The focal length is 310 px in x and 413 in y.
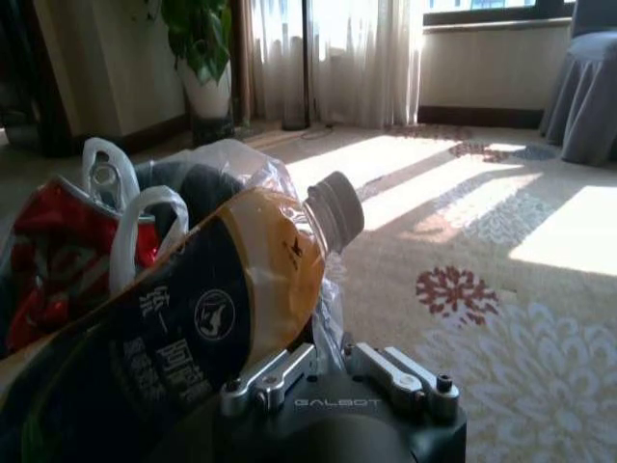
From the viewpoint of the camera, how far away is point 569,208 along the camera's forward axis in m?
1.157

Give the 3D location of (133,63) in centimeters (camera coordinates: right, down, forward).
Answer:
(-114.5, -83.9, 200.6)

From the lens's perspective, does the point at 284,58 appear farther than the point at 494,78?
Yes

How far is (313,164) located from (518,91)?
1.389m

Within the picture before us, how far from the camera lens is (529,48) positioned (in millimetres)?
1889

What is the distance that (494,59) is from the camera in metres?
1.973

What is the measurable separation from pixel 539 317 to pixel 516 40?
170.5cm

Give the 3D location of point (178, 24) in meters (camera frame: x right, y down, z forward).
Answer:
(-0.730, -0.877, 1.718)

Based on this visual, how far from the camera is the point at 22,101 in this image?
6.644 ft

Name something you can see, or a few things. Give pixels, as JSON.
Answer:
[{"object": "bottle", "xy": [231, 298]}, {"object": "red-and-white can", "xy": [54, 254]}, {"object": "crinkled plastic liner", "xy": [253, 166]}]

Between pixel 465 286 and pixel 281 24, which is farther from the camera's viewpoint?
pixel 281 24

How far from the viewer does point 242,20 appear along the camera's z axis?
2250 mm

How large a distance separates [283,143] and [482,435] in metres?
1.725

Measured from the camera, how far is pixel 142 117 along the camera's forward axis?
2.105 m

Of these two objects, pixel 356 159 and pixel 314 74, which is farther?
pixel 314 74

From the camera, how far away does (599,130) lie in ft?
4.726

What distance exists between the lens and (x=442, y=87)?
2129 millimetres

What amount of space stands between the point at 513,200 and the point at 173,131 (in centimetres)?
218.8
